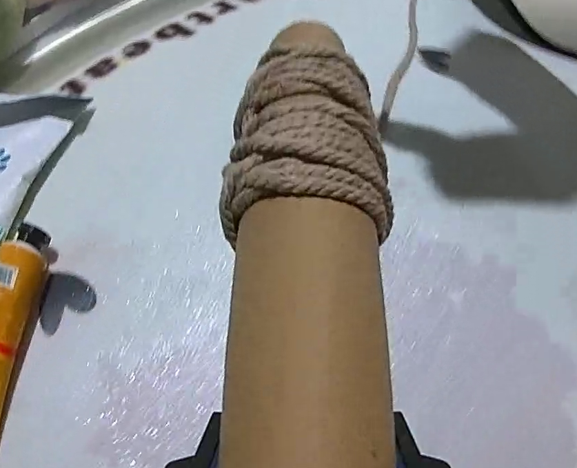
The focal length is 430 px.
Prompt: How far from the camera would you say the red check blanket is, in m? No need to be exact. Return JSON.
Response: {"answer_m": null}

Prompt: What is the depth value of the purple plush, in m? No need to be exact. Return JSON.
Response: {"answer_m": null}

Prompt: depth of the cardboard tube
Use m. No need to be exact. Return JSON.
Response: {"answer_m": 0.08}

